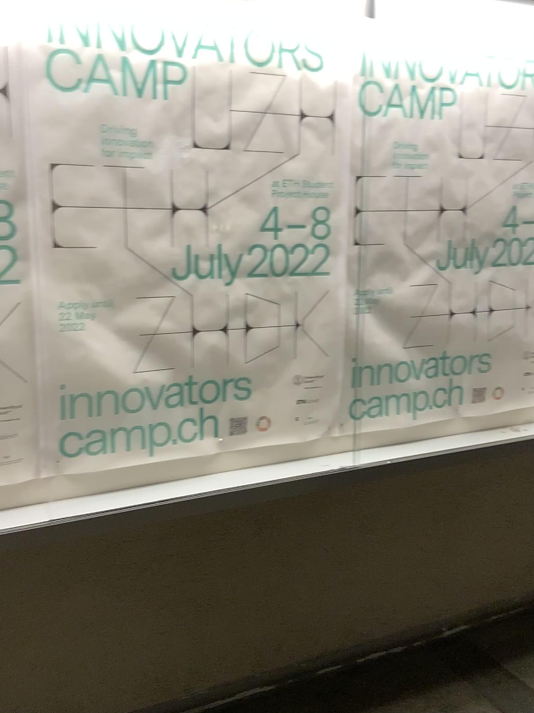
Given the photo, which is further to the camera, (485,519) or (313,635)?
(485,519)

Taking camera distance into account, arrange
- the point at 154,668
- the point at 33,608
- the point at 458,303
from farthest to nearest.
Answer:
the point at 458,303
the point at 154,668
the point at 33,608

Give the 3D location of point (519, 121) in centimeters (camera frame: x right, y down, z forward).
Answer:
(83, -77, 235)

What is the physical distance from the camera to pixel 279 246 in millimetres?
2069

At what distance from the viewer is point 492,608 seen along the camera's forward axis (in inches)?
109

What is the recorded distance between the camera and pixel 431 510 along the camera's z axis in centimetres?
256

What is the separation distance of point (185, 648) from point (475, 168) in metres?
1.76

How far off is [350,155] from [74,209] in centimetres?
82

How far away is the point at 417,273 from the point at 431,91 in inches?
21.9

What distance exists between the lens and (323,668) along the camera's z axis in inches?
96.4

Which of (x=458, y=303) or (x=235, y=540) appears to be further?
(x=458, y=303)

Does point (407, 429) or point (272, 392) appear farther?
point (407, 429)

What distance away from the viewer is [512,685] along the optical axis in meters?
2.41

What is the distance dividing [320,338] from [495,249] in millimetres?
710

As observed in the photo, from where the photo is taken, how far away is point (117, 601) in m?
2.10

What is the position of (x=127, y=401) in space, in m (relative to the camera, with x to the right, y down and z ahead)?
(-0.38, 0.12, 1.97)

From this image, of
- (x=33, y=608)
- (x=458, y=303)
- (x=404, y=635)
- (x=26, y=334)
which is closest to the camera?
(x=26, y=334)

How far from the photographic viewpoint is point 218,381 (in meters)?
2.07

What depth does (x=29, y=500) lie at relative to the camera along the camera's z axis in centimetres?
190

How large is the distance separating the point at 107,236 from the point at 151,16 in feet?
1.83

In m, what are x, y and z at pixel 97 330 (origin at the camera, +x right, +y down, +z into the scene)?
(-0.45, -0.07, 1.89)

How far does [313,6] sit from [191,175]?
1.76 ft

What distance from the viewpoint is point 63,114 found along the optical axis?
5.71 ft
